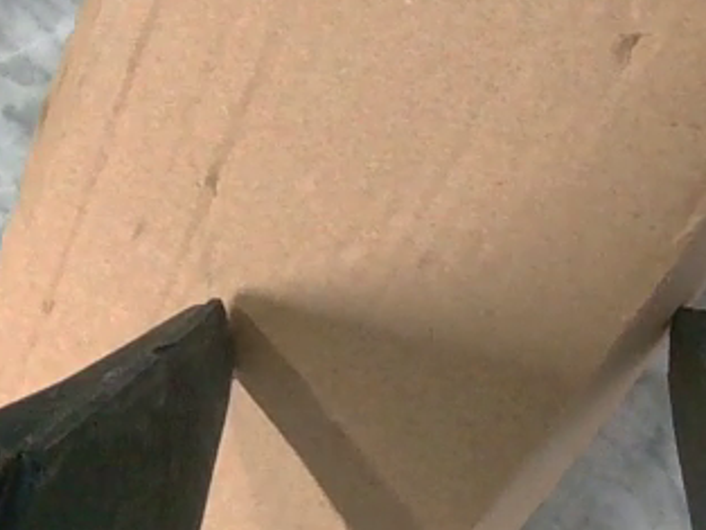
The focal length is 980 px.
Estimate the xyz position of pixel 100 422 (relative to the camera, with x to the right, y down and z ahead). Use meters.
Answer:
(-0.025, 0.016, 0.105)

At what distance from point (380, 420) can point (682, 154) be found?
0.059 metres

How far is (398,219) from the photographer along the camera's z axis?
0.128 metres

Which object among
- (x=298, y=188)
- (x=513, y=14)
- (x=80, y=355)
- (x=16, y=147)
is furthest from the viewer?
(x=16, y=147)

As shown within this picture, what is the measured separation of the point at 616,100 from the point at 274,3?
0.163 ft

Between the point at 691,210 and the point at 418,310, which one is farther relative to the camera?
the point at 418,310

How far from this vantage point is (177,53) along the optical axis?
0.144 metres

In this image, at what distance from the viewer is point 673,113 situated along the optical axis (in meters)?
0.102

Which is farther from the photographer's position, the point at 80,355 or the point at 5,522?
the point at 80,355

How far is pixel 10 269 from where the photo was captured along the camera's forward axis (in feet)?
0.612

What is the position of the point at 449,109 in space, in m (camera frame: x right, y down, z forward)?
(0.012, -0.019, 0.119)

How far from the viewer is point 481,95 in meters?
0.116

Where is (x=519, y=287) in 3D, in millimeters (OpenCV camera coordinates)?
(21, 3, 120)

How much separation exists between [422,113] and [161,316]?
6.3 cm

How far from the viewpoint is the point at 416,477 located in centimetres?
13.8

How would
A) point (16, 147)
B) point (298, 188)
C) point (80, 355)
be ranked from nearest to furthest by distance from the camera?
point (298, 188)
point (80, 355)
point (16, 147)

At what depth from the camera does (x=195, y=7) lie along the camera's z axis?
13.9 centimetres

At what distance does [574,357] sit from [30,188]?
103 mm

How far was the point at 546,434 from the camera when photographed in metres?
0.124

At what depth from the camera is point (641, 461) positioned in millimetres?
177

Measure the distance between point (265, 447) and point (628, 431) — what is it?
0.220 ft

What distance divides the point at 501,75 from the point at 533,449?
0.158ft
